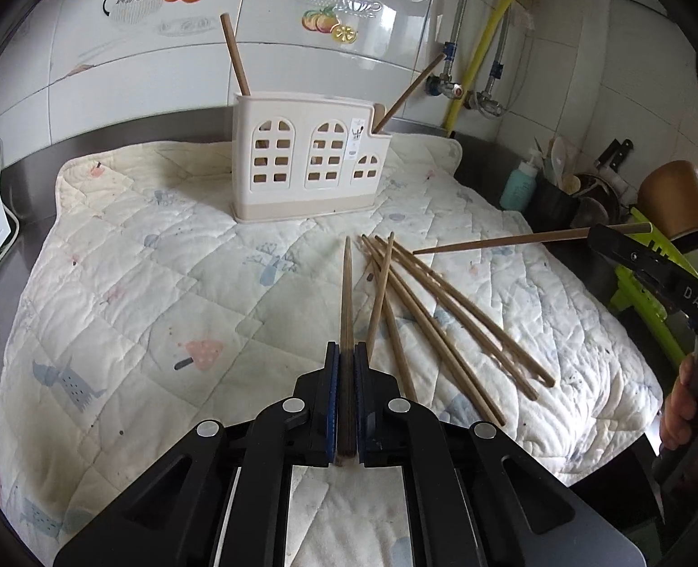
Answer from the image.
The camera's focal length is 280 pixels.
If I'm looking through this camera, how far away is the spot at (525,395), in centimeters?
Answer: About 18.5cm
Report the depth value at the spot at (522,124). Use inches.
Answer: About 20.6in
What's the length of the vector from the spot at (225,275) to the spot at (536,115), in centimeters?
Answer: About 74.6cm
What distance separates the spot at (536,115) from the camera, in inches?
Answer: About 18.8in
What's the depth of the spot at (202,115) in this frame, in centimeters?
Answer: About 31.4cm
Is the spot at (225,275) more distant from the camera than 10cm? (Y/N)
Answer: Y
